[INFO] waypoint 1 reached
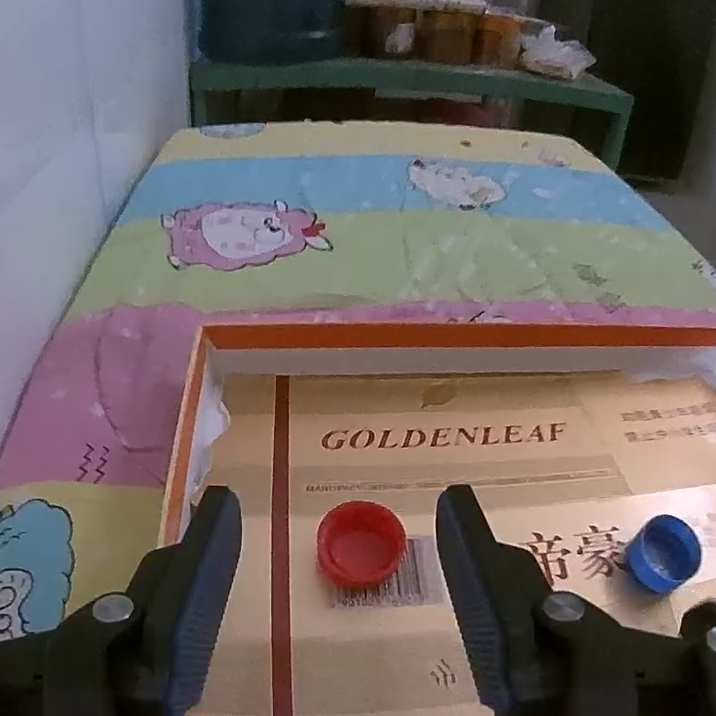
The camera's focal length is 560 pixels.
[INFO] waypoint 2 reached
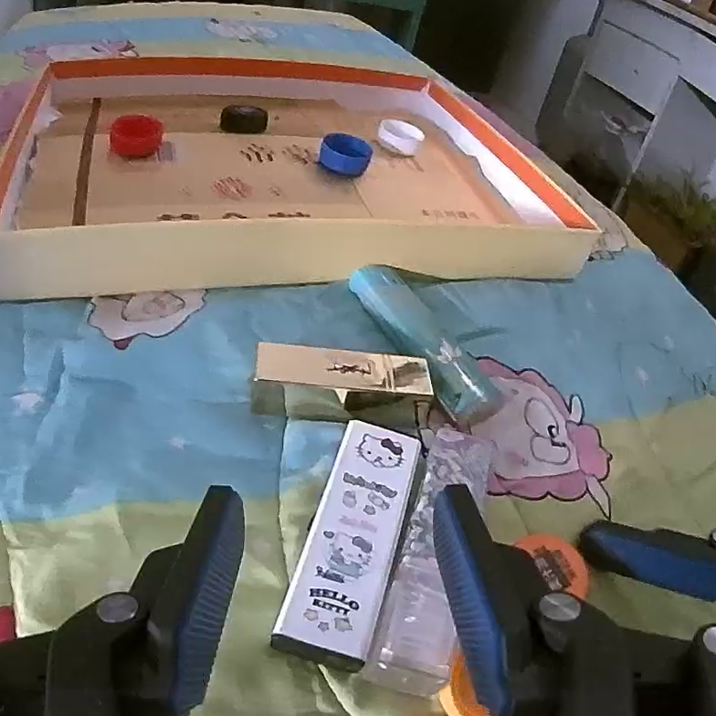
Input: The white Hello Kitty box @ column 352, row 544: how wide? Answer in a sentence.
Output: The true width of the white Hello Kitty box @ column 352, row 544 is 2.6 cm.
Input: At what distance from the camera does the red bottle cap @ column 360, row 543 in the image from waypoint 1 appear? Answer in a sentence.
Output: The red bottle cap @ column 360, row 543 in the image from waypoint 1 sits 18.7 cm from the camera.
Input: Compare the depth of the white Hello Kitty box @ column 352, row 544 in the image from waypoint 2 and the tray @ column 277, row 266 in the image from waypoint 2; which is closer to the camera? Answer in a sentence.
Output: Between the white Hello Kitty box @ column 352, row 544 in the image from waypoint 2 and the tray @ column 277, row 266 in the image from waypoint 2, the one closer to the camera is the white Hello Kitty box.
